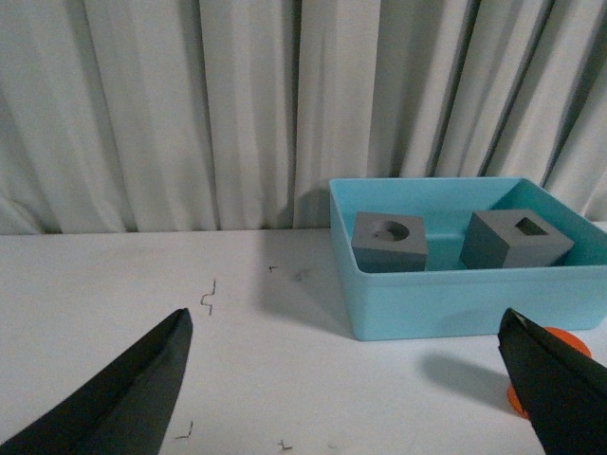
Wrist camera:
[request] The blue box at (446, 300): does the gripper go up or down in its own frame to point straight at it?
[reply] Down.
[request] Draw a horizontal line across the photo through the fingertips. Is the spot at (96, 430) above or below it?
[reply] Below.
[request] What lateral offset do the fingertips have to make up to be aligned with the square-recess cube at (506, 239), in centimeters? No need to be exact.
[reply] 24cm right.
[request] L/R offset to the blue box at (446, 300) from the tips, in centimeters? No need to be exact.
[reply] 14cm right.
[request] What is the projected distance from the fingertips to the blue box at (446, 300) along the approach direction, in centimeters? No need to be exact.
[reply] 23cm.
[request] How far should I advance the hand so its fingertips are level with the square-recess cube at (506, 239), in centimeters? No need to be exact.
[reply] 32cm.
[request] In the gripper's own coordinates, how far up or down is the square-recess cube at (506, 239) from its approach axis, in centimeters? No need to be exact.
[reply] 17cm down.
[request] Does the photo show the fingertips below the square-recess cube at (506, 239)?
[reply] Yes.
